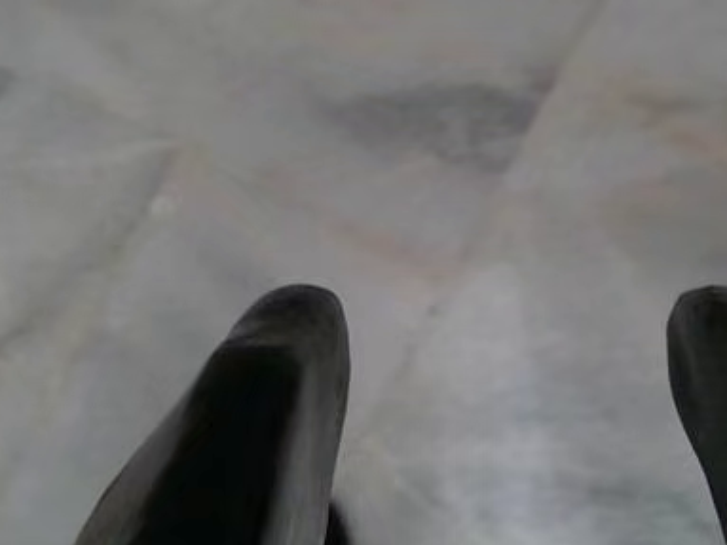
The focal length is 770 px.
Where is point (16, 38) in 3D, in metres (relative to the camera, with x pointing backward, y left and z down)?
(-0.787, 0.351, -0.237)

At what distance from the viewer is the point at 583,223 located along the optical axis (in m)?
0.69

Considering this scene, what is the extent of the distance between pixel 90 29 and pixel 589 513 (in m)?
0.66

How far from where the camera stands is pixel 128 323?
69.1cm

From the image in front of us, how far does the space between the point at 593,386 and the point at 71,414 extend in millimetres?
454

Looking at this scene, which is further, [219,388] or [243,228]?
[243,228]

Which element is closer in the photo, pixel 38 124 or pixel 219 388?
pixel 219 388

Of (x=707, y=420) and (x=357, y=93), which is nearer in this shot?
(x=707, y=420)

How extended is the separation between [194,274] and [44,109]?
232 mm

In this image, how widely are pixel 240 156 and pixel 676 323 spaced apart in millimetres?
656

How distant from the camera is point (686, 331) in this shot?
94 mm

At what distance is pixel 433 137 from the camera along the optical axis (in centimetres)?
71.9

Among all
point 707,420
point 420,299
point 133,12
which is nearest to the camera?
point 707,420

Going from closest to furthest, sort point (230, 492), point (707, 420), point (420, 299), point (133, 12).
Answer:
point (230, 492), point (707, 420), point (420, 299), point (133, 12)

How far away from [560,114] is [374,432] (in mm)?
342

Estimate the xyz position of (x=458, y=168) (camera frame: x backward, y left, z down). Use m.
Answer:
(-0.709, -0.089, -0.097)

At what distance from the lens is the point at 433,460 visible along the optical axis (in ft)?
2.13

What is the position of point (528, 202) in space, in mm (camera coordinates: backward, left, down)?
(-696, -152, -64)

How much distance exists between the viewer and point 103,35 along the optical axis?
780 millimetres

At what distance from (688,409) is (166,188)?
671 millimetres

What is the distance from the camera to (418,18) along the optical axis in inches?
30.08

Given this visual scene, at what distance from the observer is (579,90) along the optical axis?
72.6cm

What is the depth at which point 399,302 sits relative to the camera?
0.68 meters
